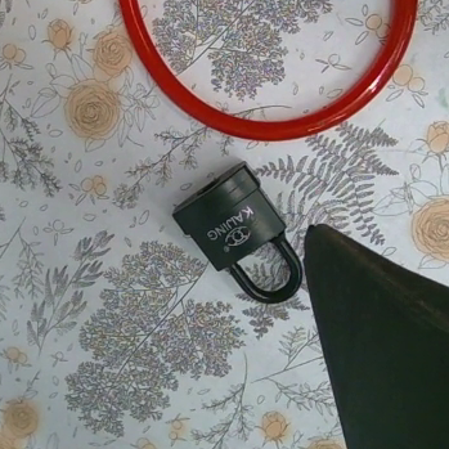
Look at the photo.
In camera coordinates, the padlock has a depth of 33.9 cm.
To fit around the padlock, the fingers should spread 5.1 cm.
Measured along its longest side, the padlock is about 9.1 cm.
